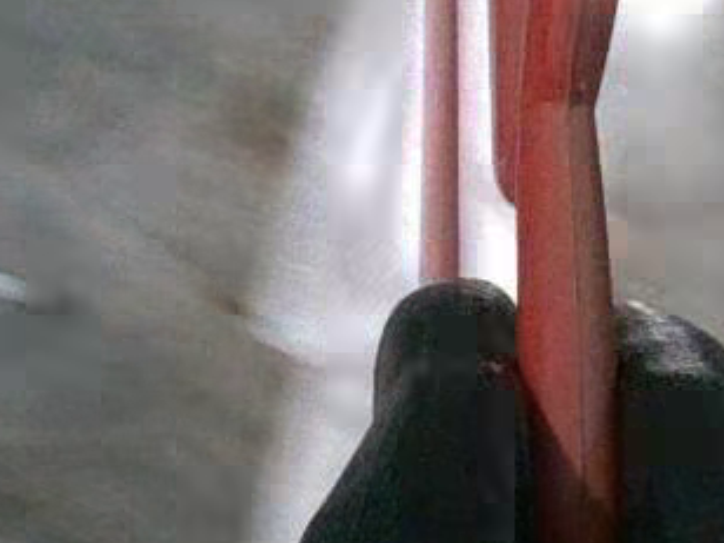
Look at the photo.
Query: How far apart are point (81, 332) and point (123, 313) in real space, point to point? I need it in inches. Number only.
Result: 1.8
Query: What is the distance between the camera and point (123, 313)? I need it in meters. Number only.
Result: 1.049
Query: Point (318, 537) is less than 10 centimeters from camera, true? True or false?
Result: true
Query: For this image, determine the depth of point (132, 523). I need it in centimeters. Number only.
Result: 90.7
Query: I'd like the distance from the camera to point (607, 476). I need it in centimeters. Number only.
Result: 6.9
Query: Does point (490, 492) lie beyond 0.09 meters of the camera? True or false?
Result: false
